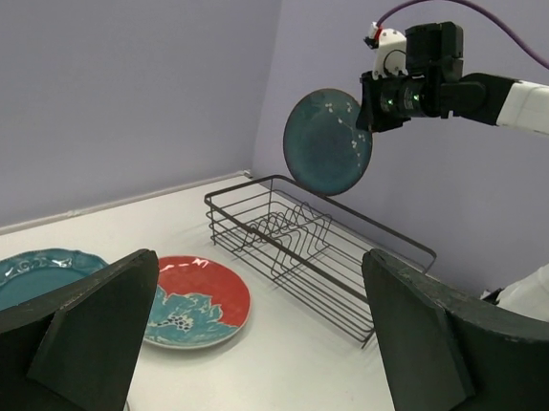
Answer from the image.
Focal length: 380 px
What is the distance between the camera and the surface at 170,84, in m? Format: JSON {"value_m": 0.85}
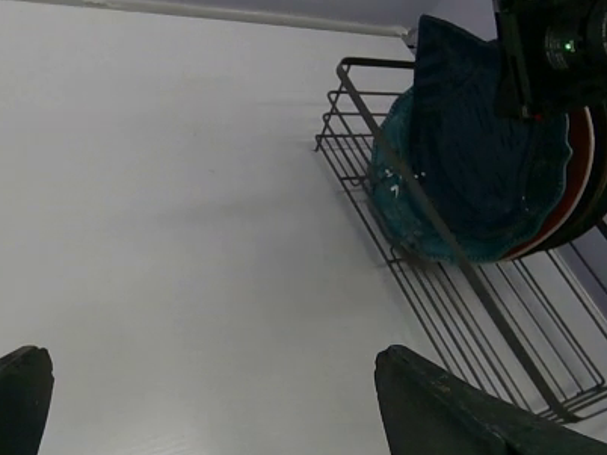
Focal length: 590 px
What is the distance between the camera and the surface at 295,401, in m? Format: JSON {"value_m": 0.48}
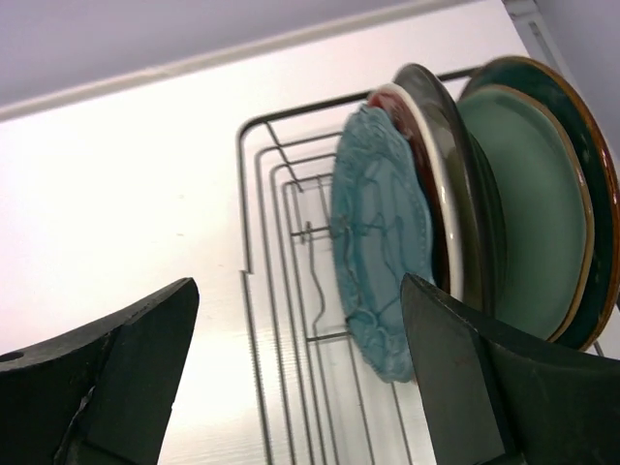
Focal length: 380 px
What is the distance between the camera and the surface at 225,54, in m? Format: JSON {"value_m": 0.54}
